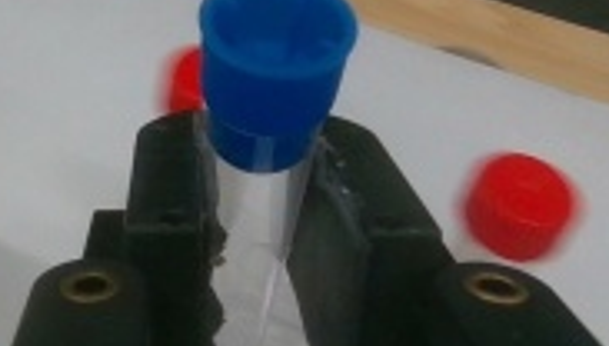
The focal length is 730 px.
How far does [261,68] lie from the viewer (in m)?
0.061

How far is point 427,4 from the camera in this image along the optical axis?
45.9cm

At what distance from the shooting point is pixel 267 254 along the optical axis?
85mm

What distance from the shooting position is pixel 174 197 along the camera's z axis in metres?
0.078

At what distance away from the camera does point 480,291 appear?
0.072 m

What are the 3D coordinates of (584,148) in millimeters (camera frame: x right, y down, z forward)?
(127, -12, 362)

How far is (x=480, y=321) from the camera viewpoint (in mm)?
67

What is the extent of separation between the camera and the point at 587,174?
35.1 cm

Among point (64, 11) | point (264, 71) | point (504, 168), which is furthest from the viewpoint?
point (64, 11)

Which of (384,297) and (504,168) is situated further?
(504,168)

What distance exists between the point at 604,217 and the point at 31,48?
270 millimetres

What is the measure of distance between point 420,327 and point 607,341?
0.782 ft

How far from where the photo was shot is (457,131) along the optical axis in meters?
0.354

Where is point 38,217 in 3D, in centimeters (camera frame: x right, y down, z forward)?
(-10.5, 1.8, 27.3)

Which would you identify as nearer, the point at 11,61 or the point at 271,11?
the point at 271,11

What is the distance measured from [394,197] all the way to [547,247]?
0.257ft

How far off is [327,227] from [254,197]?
1.2cm

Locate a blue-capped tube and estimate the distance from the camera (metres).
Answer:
(277,64), 0.063 metres
